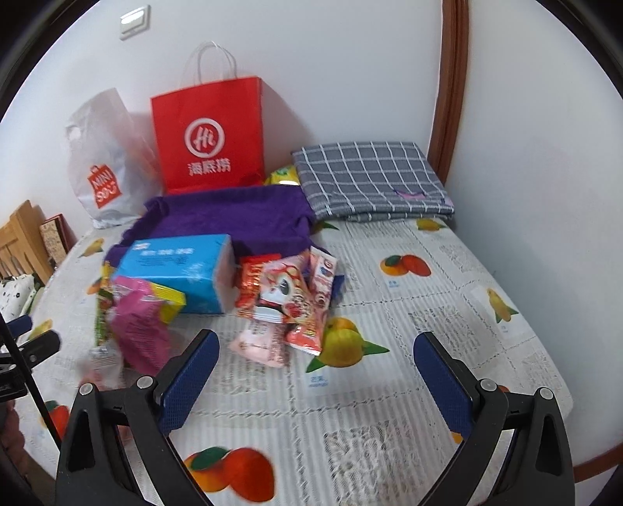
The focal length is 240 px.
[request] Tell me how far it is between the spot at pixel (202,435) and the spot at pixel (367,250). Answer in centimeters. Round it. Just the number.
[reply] 33
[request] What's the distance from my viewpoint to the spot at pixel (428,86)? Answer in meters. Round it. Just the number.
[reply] 0.45
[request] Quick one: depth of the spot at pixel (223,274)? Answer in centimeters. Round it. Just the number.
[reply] 27
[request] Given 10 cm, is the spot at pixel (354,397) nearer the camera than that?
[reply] no
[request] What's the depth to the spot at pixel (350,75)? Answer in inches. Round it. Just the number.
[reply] 17
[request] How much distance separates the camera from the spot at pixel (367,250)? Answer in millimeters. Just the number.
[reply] 371
